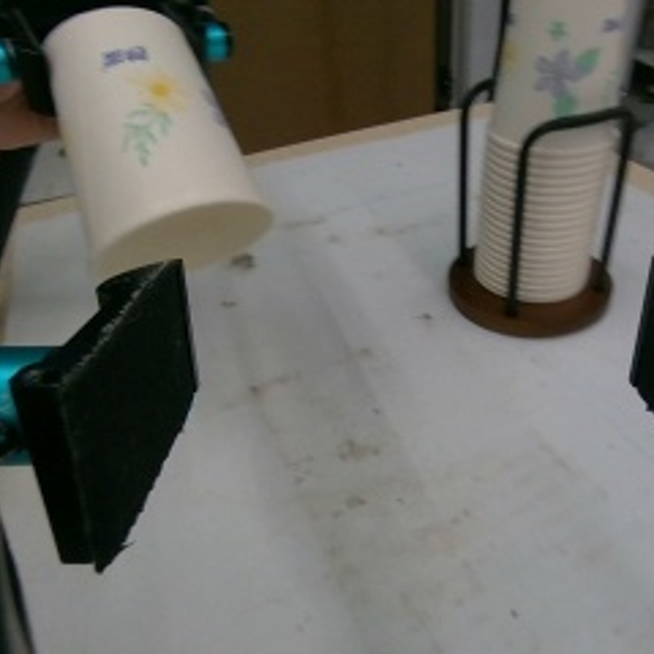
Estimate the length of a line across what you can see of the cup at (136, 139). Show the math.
Actual span ≈ 5.2 cm
Edges: (69, 157), (223, 118)
Span in pixels = √((223 − 69)² + (157 − 118)²) = 159 px
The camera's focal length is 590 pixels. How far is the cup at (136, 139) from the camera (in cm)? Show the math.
Distance from the camera = focal length × actual span / span in pixels = 590 × 5.2 / 159 = 19.3 cm
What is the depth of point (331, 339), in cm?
37.0
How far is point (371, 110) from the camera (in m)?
2.069
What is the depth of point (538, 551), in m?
0.248
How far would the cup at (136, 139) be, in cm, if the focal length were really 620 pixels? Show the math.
Distance from the camera = focal length × actual span / span in pixels = 620 × 5.2 / 159 = 20.3 cm
